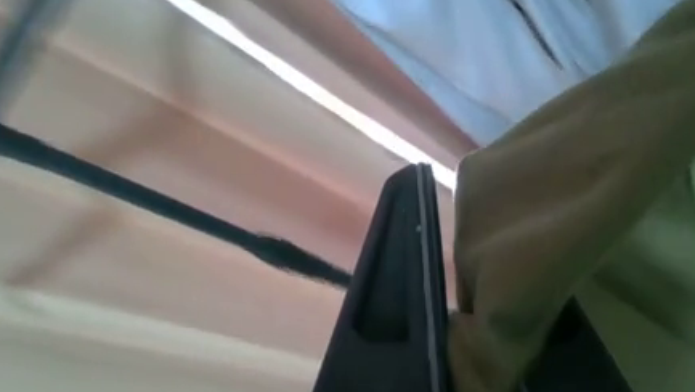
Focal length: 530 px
* **the spot at pixel (x=137, y=138) depth (from camera) (cm):** 59.5
* **the spot at pixel (x=350, y=66) camera depth (cm):** 64.9
* **depth to the spot at pixel (x=337, y=228) (cm):** 76.9
* **depth reading for the spot at pixel (x=32, y=81) (cm):** 52.9
* **real distance the spot at pixel (x=154, y=373) to the spot at pixel (x=259, y=148) (cm):** 36.8
